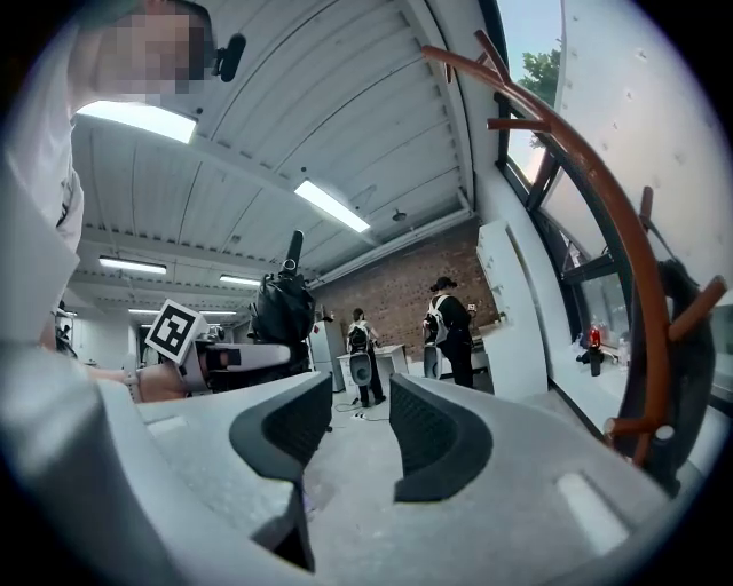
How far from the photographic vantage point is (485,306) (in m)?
2.426

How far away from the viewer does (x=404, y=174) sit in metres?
1.965

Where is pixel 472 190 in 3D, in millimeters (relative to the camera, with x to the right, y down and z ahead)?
(1626, -1445, 2122)

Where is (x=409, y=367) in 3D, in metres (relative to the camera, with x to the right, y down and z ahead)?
(0.853, 1.469, 2.947)

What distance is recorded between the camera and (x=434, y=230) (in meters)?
2.786

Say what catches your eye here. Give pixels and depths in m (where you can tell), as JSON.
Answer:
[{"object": "umbrella", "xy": [283, 313], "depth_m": 0.215}, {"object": "rack", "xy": [627, 246]}]

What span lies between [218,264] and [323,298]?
251.7 centimetres

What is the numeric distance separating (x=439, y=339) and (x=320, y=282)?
3.134 meters

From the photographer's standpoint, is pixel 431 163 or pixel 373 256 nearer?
pixel 431 163

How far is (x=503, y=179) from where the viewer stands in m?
1.464

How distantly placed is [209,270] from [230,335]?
257.5cm

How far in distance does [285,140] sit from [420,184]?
1.811 metres

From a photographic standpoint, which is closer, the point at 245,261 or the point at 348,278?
the point at 245,261

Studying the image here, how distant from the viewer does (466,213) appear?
7.900ft

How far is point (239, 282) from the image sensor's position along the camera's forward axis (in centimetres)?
282.2

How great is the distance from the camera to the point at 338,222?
2655mm

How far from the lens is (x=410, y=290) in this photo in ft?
10.406

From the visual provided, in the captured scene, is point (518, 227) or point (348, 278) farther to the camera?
point (348, 278)
